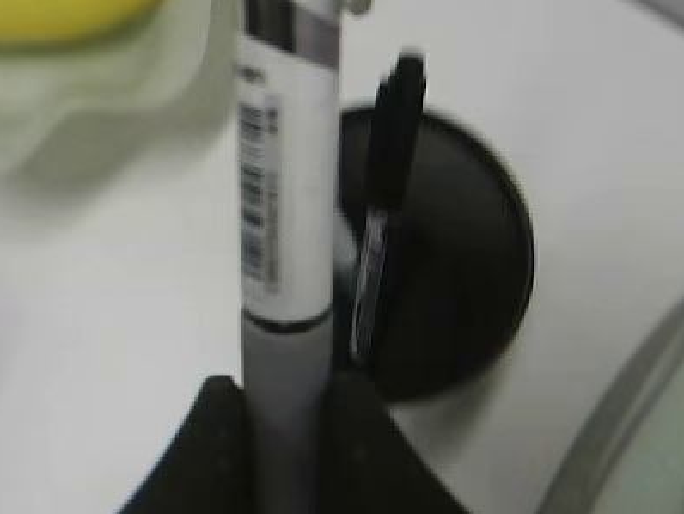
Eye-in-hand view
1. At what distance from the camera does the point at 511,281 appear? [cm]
24 cm
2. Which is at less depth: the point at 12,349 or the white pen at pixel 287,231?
the white pen at pixel 287,231
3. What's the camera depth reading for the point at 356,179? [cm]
25 cm
